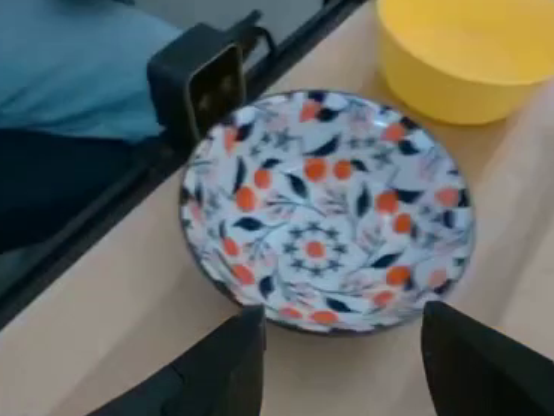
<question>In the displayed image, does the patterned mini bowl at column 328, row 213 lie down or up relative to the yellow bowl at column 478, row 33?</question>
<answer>down</answer>
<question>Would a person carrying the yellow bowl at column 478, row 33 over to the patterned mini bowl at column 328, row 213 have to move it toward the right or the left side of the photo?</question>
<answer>left</answer>
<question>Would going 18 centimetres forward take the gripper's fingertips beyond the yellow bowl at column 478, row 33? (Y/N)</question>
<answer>N</answer>
